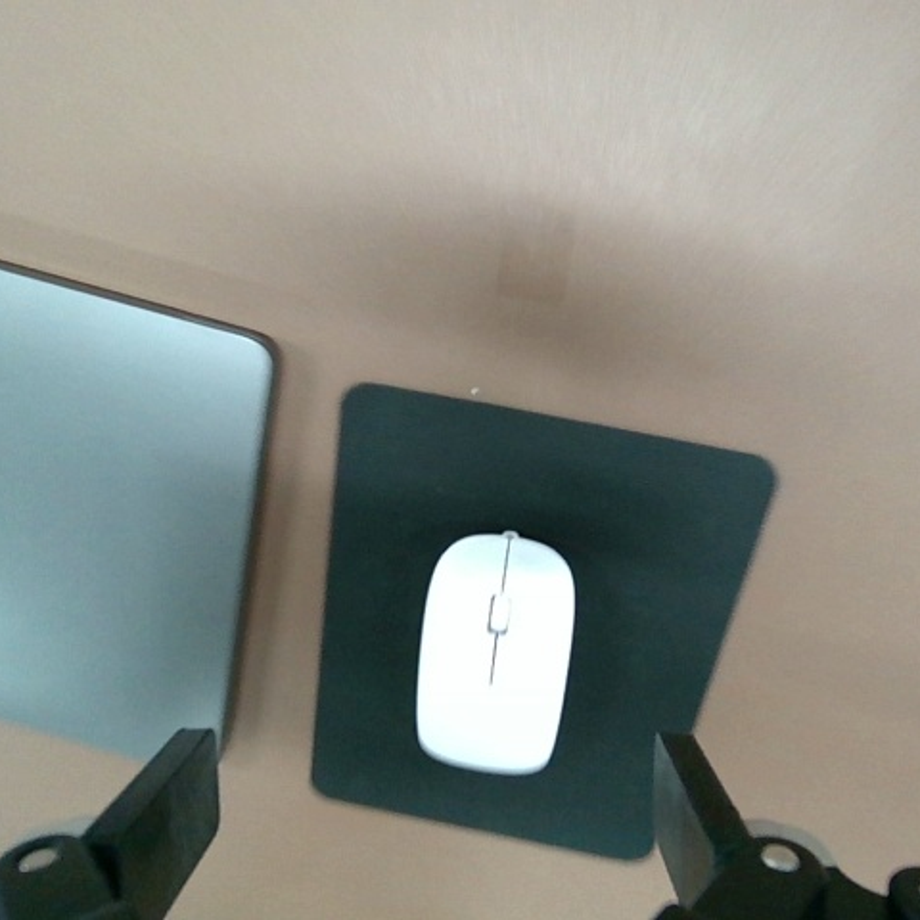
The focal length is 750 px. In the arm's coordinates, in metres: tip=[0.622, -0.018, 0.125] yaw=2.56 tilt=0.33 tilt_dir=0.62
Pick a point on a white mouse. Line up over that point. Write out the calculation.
White mouse: at (499, 608)
Going straight down, the gripper lands at: (499, 494)
Error right in the picture ≈ 0.001 m
Error up in the picture ≈ -0.043 m
Picture right, in the arm's axes = (cos(yaw), sin(yaw)) = (cos(2.56), sin(2.56)) = (-0.836, 0.549)
Picture up, in the arm's axes = (-sin(yaw), cos(yaw)) = (-0.549, -0.836)
Move = error right * picture right + error up * picture up = 0.001 * (-0.836, 0.549) + (-0.043) * (-0.549, -0.836) = (0.023, 0.036) m
Goal = tip + move = (0.622, -0.018) + (0.023, 0.036) = (0.645, 0.018) m
Length of the move = sqrt(0.023^2 + 0.036^2) = 0.043 m
Lined up to begin with (within 0.02 m)? 0.043 >= 0.02, so no
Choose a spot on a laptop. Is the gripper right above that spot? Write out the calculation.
Laptop: at (68, 432)
Going straight down, the gripper lands at: (499, 494)
Error right in the picture ≈ -0.167 m
Error up in the picture ≈ 0.025 m
Picture right, in the arm's axes = (cos(yaw), sin(yaw)) = (cos(2.56), sin(2.56)) = (-0.836, 0.549)
Picture up, in the arm's axes = (-sin(yaw), cos(yaw)) = (-0.549, -0.836)
Move = error right * picture right + error up * picture up = -0.167 * (-0.836, 0.549) + 0.025 * (-0.549, -0.836) = (0.126, -0.113) m
Goal = tip + move = (0.622, -0.018) + (0.126, -0.113) = (0.748, -0.131) m
Length of the move = sqrt(0.126^2 + (-0.113)^2) = 0.169 m
Lined up (within 0.02 m)? 0.169 >= 0.02, so no
